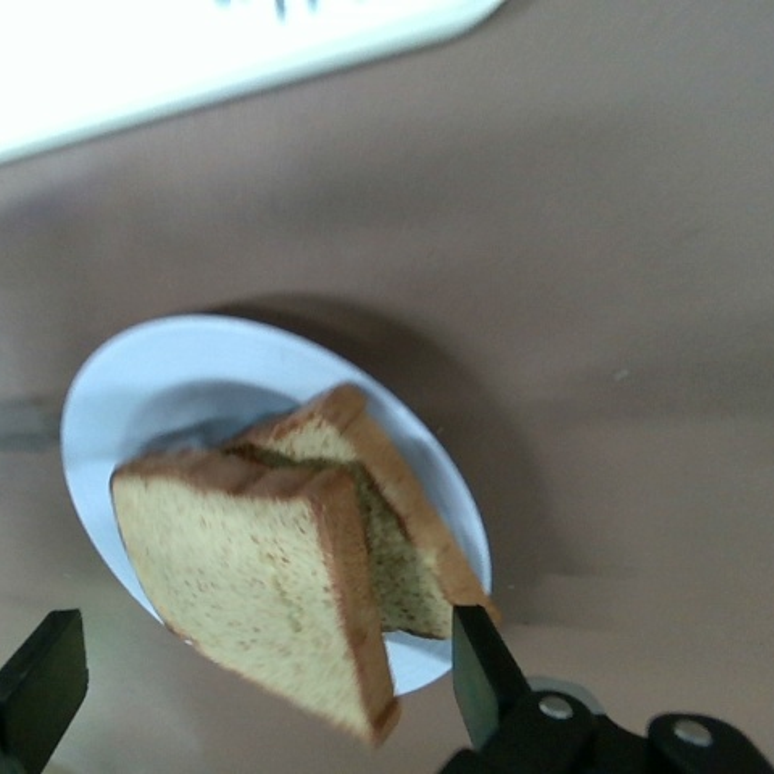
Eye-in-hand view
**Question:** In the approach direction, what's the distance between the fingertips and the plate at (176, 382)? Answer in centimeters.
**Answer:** Around 11.0 cm to go.

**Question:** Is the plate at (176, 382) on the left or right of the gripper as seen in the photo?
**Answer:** For the plate at (176, 382), it's left.

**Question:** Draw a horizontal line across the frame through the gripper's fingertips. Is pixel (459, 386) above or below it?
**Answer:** Pixel (459, 386) appears above the gripper's fingertips in the frame.

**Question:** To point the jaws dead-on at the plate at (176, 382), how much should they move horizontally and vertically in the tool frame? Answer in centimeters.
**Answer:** The gripper should go 4.6 cm to the left and 5.0 cm up.

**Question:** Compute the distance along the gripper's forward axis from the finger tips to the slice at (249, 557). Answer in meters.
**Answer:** 0.069 m or so.

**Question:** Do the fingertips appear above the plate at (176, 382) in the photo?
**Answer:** No.

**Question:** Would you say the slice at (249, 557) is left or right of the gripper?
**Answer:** Confirmed: left.

